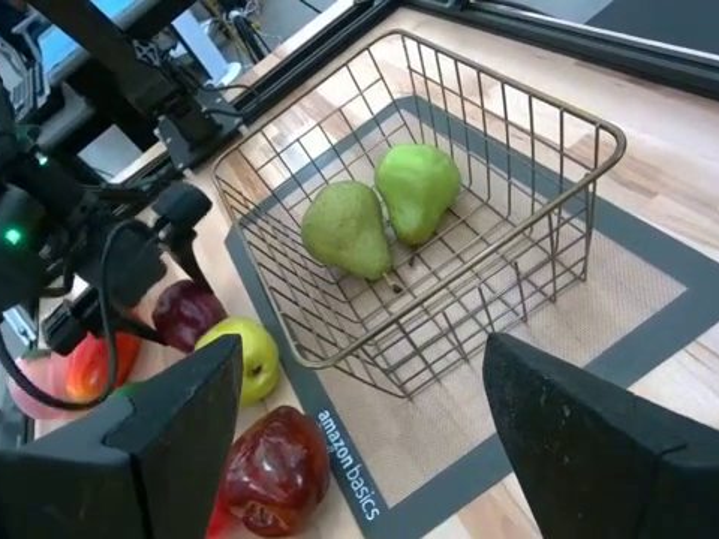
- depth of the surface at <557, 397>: 81 mm
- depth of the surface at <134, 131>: 1079 mm
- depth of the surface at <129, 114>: 1060 mm
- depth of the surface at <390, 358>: 394 mm
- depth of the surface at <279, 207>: 583 mm
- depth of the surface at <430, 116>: 561 mm
